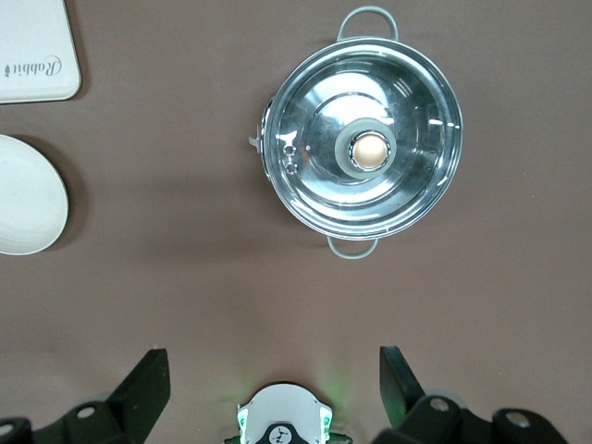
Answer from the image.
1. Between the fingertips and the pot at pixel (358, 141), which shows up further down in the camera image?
The fingertips.
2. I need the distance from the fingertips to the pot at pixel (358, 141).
Approximately 275 millimeters.
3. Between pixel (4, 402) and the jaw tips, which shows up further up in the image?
The jaw tips.
